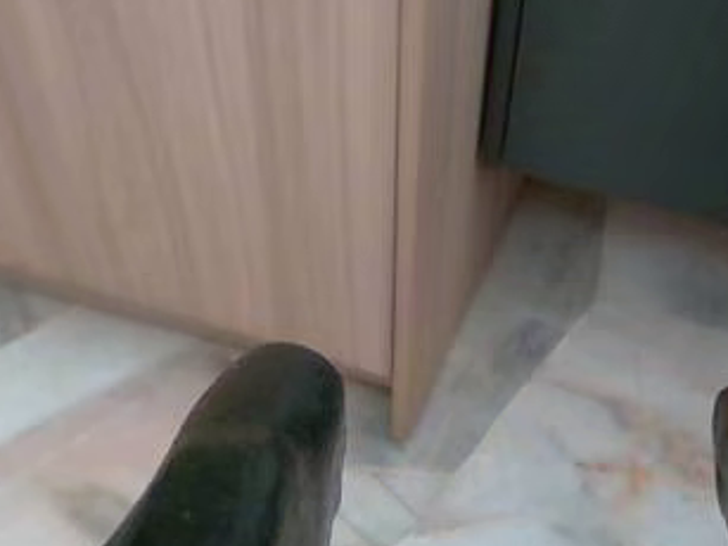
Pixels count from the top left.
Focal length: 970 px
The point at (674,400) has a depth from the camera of 976 millimetres.
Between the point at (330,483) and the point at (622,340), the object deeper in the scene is the point at (622,340).
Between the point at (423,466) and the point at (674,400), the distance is 279 millimetres.
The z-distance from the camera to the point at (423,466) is 918 millimetres.
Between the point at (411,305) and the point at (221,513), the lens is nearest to the point at (221,513).
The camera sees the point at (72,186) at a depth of 862 millimetres.
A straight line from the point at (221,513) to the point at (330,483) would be 27 millimetres long.
